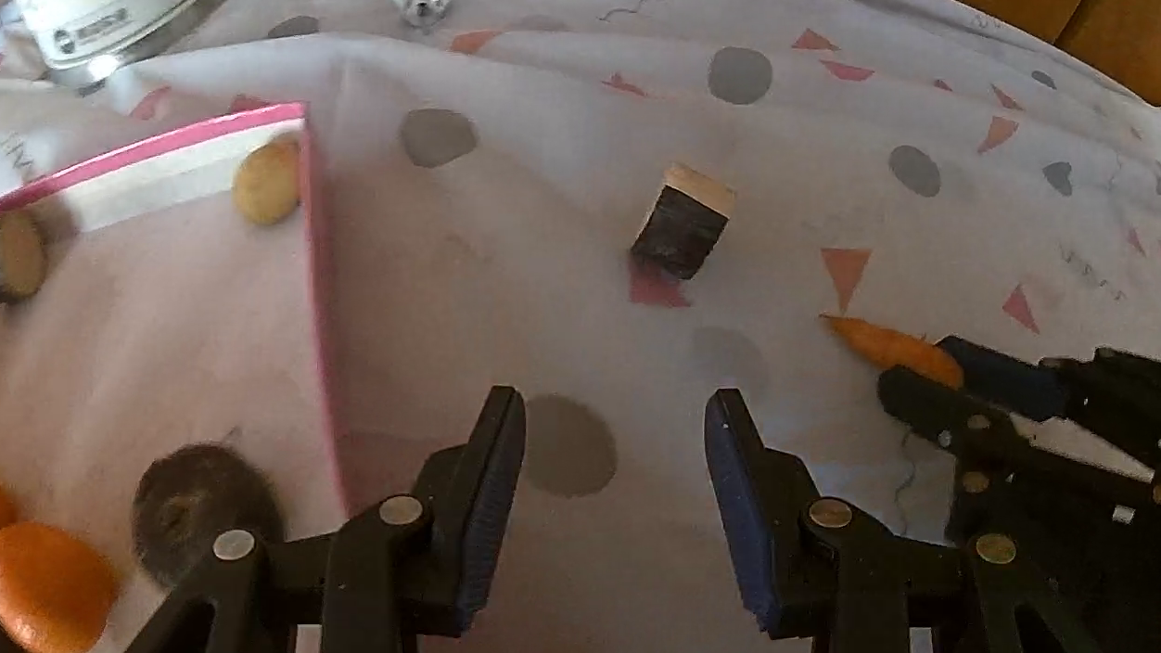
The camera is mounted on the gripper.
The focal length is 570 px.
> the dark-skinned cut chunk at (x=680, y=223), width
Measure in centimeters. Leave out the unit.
2.3
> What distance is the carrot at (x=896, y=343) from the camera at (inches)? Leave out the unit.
7.0
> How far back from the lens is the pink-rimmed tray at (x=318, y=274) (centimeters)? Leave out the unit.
14.3
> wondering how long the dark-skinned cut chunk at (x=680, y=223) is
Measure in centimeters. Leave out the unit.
3.5
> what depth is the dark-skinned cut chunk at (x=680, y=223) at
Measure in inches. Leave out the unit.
7.0
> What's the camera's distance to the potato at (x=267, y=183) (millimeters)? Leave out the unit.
161
